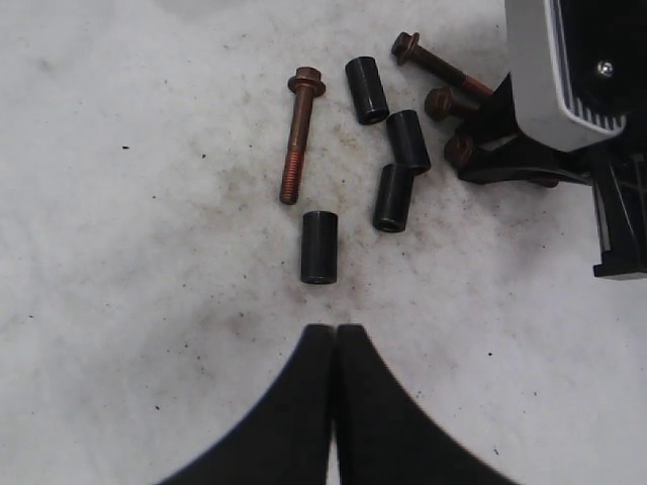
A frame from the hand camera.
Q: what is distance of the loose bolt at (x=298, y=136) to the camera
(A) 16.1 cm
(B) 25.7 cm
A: (B) 25.7 cm
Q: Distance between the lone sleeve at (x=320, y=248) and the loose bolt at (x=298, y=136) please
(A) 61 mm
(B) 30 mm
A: (A) 61 mm
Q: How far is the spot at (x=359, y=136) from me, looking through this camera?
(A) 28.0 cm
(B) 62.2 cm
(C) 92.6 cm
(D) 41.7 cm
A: (A) 28.0 cm
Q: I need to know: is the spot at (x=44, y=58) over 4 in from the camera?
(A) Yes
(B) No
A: (A) Yes
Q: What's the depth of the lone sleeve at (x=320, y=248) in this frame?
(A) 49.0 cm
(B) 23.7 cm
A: (B) 23.7 cm
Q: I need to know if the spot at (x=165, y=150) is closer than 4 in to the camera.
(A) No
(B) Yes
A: (A) No
